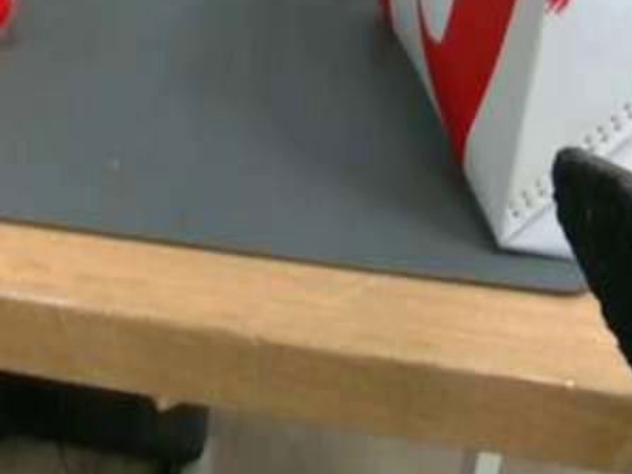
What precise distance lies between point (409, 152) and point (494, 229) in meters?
0.06

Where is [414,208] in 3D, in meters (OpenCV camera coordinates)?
(0.036, -0.009, 0.268)

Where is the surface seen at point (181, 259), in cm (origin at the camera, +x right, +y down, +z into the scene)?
(-4.4, 0.6, 22.2)

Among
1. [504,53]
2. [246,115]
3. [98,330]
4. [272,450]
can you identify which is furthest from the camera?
[272,450]

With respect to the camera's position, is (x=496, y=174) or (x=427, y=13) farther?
(x=427, y=13)

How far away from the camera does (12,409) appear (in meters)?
1.19

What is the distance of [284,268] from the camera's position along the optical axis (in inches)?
8.95

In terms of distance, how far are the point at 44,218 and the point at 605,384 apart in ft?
0.58

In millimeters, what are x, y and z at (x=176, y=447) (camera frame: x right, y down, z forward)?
(-243, 271, 1190)

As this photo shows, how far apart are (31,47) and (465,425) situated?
11.26 inches

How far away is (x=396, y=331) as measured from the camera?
0.21m

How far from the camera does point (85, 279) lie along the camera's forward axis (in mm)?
207

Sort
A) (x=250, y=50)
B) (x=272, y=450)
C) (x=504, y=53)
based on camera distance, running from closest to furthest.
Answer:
(x=504, y=53) < (x=250, y=50) < (x=272, y=450)

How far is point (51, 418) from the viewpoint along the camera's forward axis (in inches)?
47.02

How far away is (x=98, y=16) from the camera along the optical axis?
426mm

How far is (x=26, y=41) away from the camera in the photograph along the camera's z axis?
0.37 meters

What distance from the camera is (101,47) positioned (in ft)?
1.23

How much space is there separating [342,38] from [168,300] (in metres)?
0.27

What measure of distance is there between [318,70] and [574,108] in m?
0.17

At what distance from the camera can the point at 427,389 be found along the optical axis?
202 mm

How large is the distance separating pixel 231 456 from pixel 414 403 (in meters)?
1.11

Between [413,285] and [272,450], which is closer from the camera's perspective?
[413,285]

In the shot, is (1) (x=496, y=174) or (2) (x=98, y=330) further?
(1) (x=496, y=174)
